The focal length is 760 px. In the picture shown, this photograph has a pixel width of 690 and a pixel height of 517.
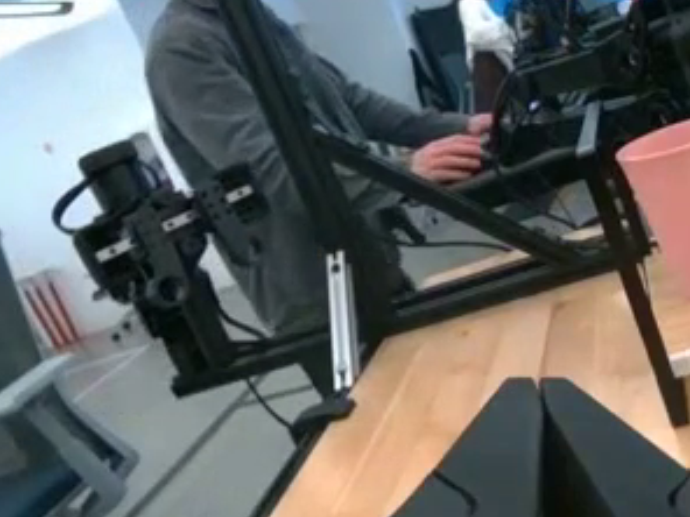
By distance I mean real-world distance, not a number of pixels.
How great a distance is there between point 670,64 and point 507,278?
0.276 m

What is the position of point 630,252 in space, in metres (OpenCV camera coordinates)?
(0.161, -0.003, 0.406)

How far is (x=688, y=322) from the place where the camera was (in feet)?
1.491

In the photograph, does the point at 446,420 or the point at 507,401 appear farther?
the point at 446,420

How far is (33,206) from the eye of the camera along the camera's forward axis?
454.4cm

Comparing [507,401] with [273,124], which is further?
[273,124]

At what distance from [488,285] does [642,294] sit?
402mm

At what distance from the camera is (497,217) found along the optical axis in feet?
2.524

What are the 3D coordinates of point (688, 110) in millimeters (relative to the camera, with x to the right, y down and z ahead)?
(308, -134, 641)

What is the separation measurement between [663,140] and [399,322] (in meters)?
0.399

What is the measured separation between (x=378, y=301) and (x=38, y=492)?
1.055m

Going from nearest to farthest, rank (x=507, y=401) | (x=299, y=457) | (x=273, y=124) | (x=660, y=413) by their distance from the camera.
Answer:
(x=507, y=401), (x=660, y=413), (x=299, y=457), (x=273, y=124)

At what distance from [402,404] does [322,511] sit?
14.0 centimetres

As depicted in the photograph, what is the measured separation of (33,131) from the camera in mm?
4506

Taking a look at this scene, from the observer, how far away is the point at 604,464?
7.4 cm

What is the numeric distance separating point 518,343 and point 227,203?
13.31 inches

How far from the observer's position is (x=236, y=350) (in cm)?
92.5

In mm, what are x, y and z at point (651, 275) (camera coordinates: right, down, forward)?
(236, 13, 552)

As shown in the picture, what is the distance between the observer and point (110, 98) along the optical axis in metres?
4.493

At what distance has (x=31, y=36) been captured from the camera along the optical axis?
175.58 inches

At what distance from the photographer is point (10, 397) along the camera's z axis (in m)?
1.543

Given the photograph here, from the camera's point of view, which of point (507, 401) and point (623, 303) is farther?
point (623, 303)

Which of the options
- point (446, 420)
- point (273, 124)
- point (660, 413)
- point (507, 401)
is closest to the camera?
point (507, 401)
